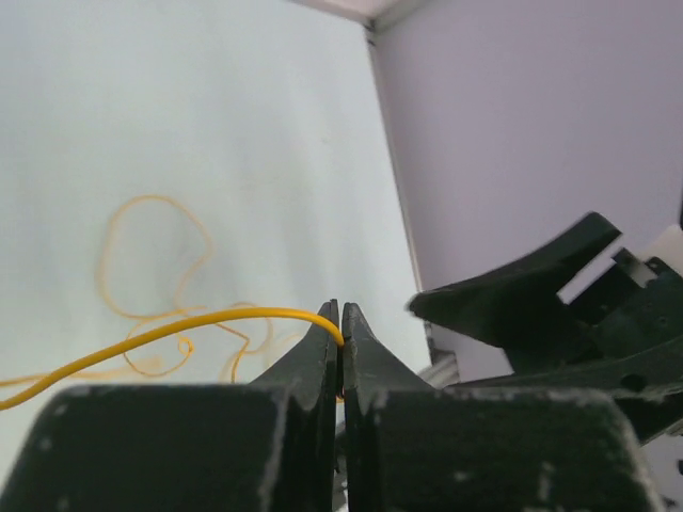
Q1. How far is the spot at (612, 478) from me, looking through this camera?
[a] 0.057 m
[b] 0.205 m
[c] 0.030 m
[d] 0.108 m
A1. [c] 0.030 m

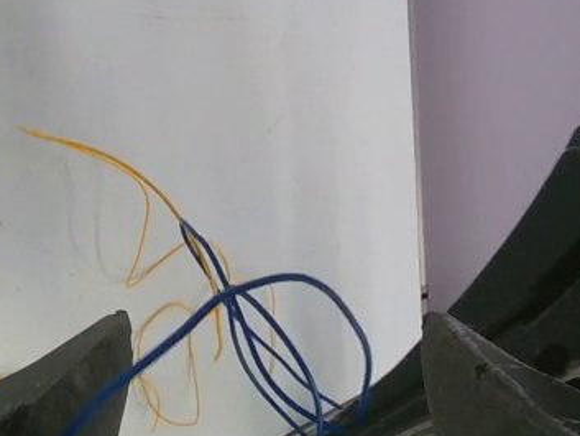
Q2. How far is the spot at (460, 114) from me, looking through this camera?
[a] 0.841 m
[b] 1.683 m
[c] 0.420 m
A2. [a] 0.841 m

